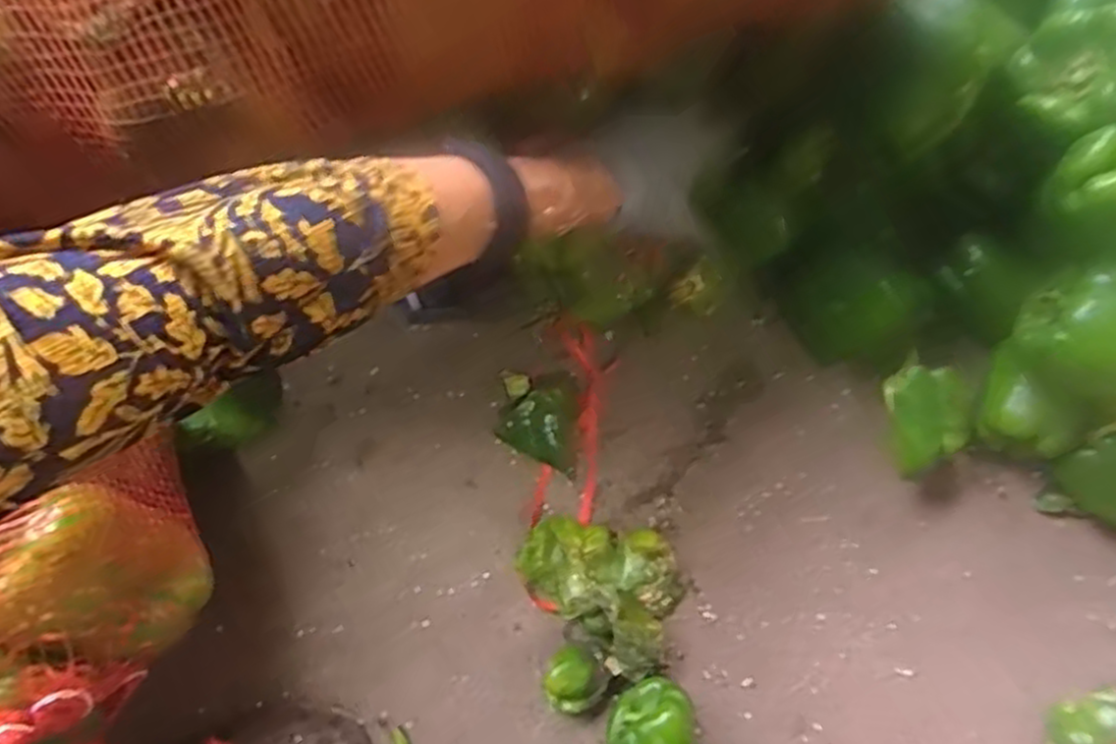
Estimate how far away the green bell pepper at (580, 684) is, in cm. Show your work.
Edge pixels: (550, 704), (598, 657)
True size ≈ 5.1 cm
Size in pixels = √((598 - 550)² + (704 - 657)²) = 67 px
Focal length ≈ 750 px
Distance from the camera = focal length · true size / size in pixels = 750 · 5.1 / 67 = 57.1 cm
